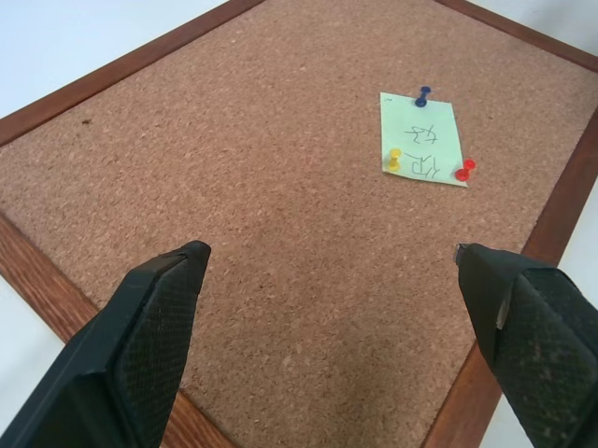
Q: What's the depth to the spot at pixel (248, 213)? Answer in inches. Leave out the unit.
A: 7.6
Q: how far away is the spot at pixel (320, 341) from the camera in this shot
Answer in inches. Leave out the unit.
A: 6.4
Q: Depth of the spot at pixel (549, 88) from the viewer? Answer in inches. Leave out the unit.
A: 10.6
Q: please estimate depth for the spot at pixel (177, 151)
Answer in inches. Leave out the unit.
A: 8.3
